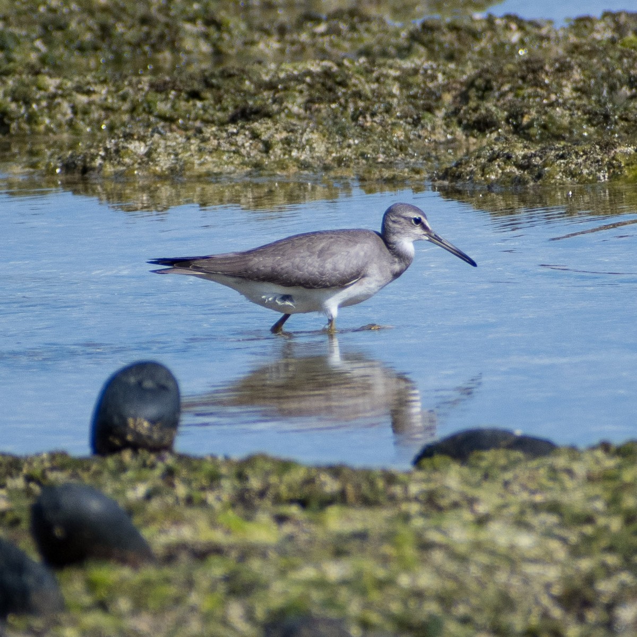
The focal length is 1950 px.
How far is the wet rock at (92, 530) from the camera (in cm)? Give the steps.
Opposite edges: (34, 540), (145, 540)
Real size ≈ 32.5 cm
Size in the image = 145 − 34 = 111 px
Distance = focal length × real size ÷ size in the image = 1950 × 32.5 ÷ 111 = 570.9 cm
